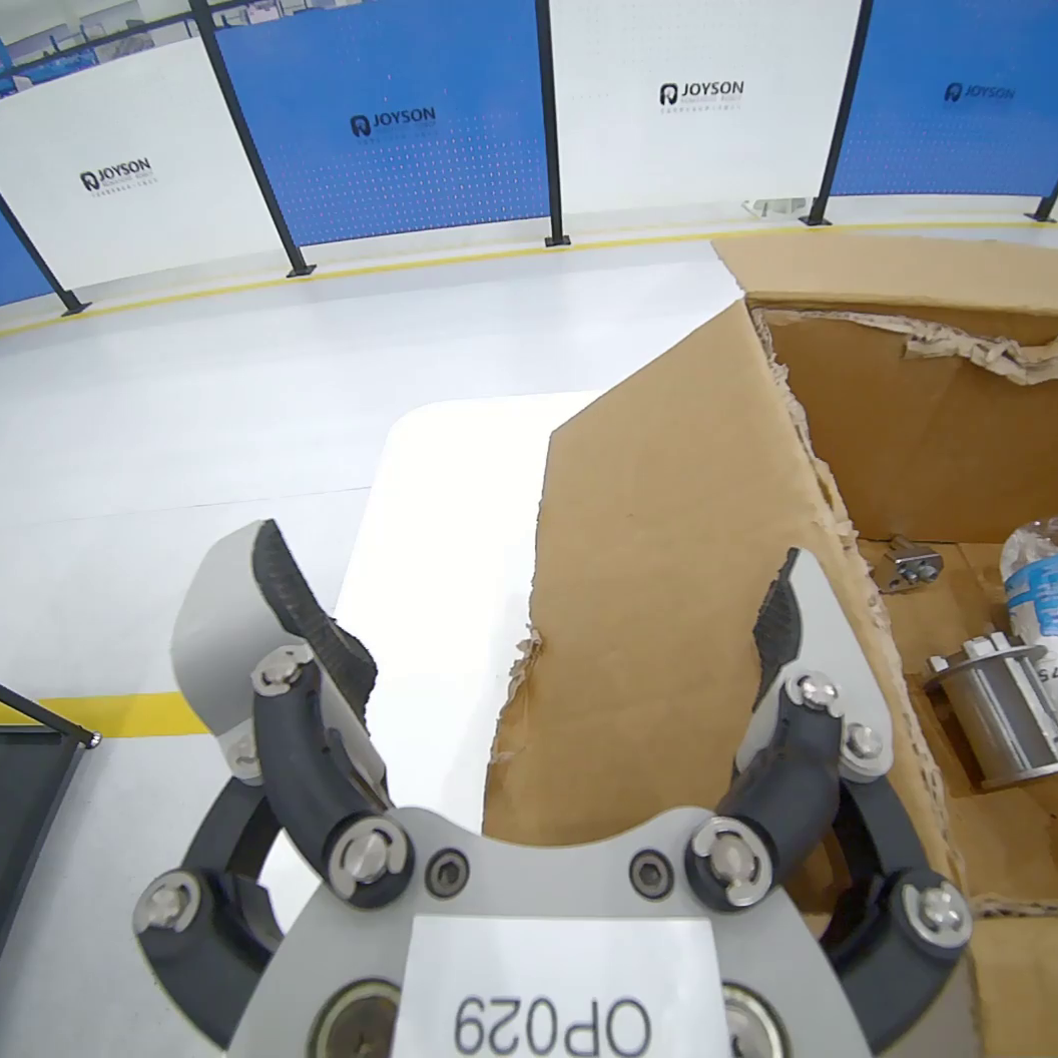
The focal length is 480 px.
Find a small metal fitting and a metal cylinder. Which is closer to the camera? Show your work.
Small metal fitting: pixel (905, 564), depth ~ 28.5 cm
Metal cylinder: pixel (1004, 705), depth ~ 20.5 cm
Comparison: 20.5 < 28.5
Closer to the camera: metal cylinder
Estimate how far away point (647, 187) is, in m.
2.50
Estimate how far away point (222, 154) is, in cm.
220.0
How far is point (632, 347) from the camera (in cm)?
185.6
